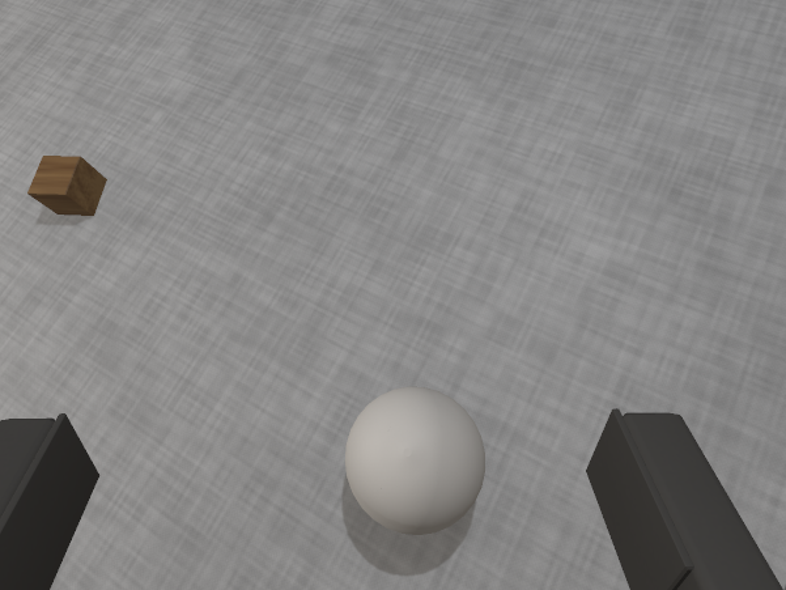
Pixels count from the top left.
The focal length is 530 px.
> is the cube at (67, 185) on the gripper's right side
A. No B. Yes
A. No
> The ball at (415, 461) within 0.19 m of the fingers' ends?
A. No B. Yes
B. Yes
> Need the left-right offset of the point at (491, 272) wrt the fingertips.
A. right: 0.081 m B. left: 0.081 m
A. right: 0.081 m
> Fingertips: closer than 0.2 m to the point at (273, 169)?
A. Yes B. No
B. No
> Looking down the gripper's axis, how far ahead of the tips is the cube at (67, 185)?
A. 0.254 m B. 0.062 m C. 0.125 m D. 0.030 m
A. 0.254 m
